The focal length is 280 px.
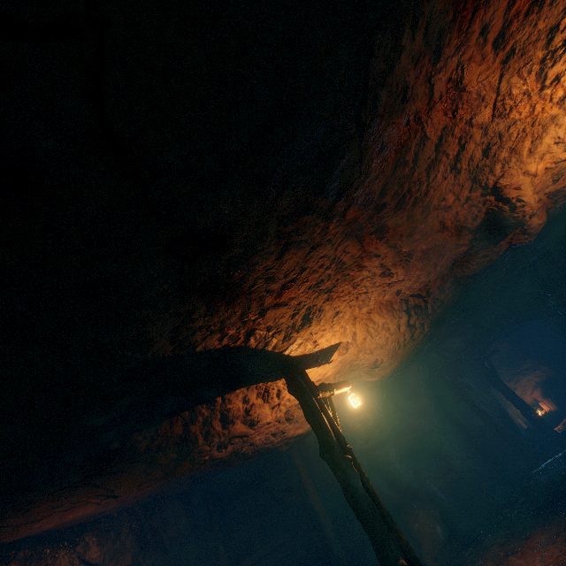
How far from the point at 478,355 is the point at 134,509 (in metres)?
16.5

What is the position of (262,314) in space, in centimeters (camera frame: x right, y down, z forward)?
(-33, 51, 455)

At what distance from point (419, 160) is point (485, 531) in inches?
406

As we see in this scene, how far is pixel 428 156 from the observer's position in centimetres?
462

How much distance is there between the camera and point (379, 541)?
4074 millimetres

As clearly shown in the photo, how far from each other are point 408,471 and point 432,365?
16.0ft

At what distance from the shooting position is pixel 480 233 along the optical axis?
21.3 feet

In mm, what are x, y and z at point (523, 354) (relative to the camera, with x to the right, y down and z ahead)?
(15514, 4583, 18219)

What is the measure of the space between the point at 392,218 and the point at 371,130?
7.21 ft

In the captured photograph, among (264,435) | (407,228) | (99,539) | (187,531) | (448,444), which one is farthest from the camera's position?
(448,444)

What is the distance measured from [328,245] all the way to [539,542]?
7.31 meters

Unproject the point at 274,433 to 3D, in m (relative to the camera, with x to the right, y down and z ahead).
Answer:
(-0.23, 4.18, 7.84)

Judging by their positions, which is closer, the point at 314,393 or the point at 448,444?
the point at 314,393

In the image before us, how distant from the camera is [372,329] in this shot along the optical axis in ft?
25.6

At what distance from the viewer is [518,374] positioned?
60.2 ft

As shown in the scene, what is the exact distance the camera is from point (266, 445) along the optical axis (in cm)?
781

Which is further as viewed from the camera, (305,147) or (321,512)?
(321,512)

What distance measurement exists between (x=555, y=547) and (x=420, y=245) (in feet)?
20.0

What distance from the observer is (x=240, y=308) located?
13.5ft

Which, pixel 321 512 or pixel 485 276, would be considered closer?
pixel 321 512

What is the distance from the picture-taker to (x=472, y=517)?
9055 millimetres

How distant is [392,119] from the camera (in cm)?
357

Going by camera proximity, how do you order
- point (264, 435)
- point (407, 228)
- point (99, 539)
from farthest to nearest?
point (99, 539), point (264, 435), point (407, 228)
